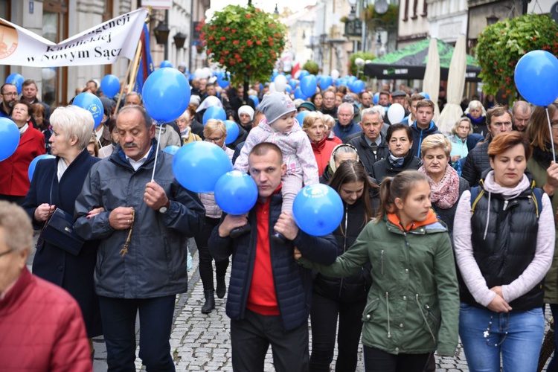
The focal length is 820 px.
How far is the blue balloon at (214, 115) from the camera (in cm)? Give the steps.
Endpoints: (202, 116), (226, 116)
Real size ≈ 32.5 cm
Size in pixels = 226 - 202 = 24 px
Depth = focal length · real size / size in pixels = 820 · 32.5 / 24 = 1110.4 cm
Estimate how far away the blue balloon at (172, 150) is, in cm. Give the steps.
Endpoints: (163, 150), (178, 150)
Real size ≈ 12.9 cm
Size in pixels = 178 - 163 = 15 px
Depth = focal length · real size / size in pixels = 820 · 12.9 / 15 = 705.2 cm
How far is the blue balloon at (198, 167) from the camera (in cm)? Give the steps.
Endpoints: (171, 167), (232, 167)
Real size ≈ 34.1 cm
Size in pixels = 232 - 171 = 61 px
Depth = focal length · real size / size in pixels = 820 · 34.1 / 61 = 458.4 cm
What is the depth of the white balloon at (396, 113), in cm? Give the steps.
Endpoints: (395, 103), (395, 123)
Real size ≈ 33.3 cm
Size in pixels = 123 - 103 = 20 px
Depth = focal length · real size / size in pixels = 820 · 33.3 / 20 = 1365.3 cm
